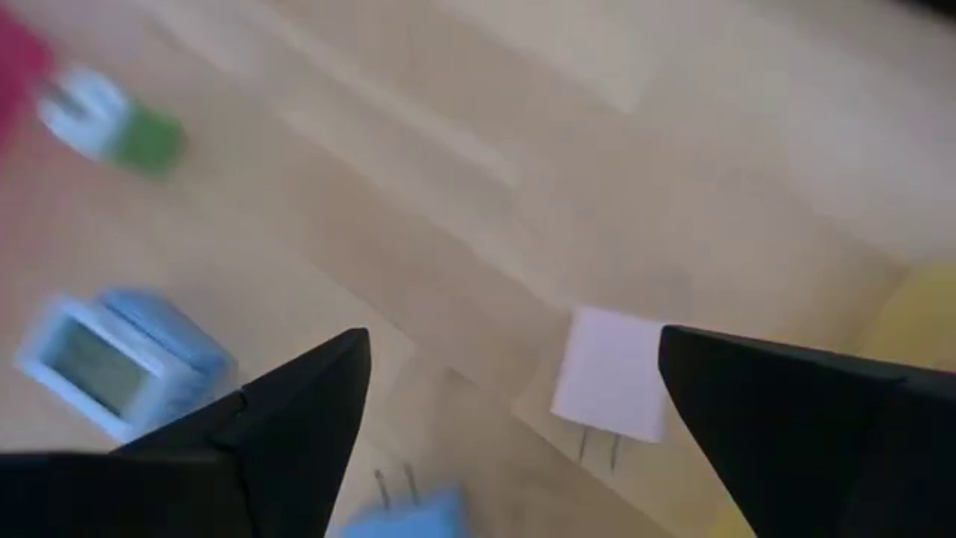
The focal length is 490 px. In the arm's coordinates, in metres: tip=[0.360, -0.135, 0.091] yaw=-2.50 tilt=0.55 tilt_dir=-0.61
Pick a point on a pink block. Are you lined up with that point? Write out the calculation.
Pink block: pixel (611, 372)
Going straight down, the gripper lands at: (544, 348)
Error right in the image ≈ 0.026 m
Error up in the image ≈ -0.008 m
Image right, in the arm's axes = (cos(yaw), sin(yaw)) = (cos(-2.50), sin(-2.50)) = (-0.801, -0.598)
Image up, in the arm's axes = (-sin(yaw), cos(yaw)) = (0.598, -0.801)
Move = error right × image right + error up × image up = 0.026 × (-0.801, -0.598) + (-0.008) × (0.598, -0.801) = (-0.026, -0.009) m
Goal = tip + move = (0.360, -0.135) + (-0.026, -0.009) = (0.334, -0.144) m
Distance to move = √((-0.026)² + (-0.009)²) = 0.028 m
Lined up (within 0.02 m)? 0.028 ≥ 0.02, so no
